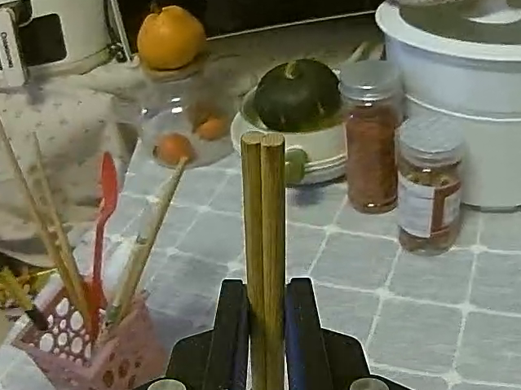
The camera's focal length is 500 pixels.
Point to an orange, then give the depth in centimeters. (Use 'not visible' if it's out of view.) column 172, row 37, 54.4 centimeters
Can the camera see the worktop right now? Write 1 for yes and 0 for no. 1
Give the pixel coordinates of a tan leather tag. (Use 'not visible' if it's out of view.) not visible
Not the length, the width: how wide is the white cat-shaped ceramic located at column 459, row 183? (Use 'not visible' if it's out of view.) not visible
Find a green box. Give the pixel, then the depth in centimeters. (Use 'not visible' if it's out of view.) not visible
